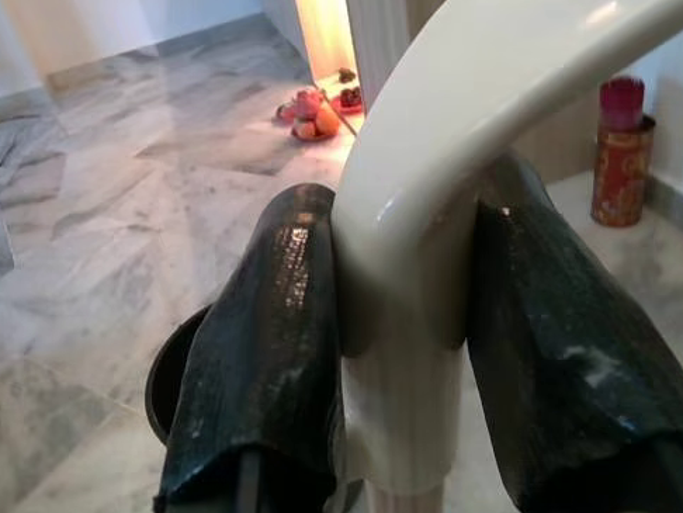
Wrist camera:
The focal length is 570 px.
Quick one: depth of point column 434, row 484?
around 11.4 centimetres

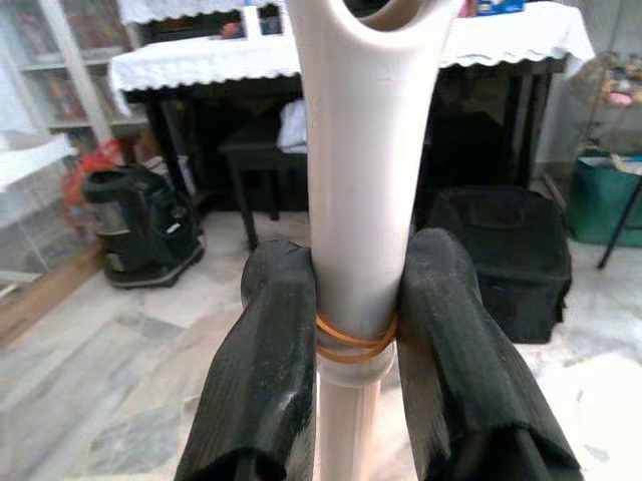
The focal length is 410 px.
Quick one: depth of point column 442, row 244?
around 9.0 centimetres

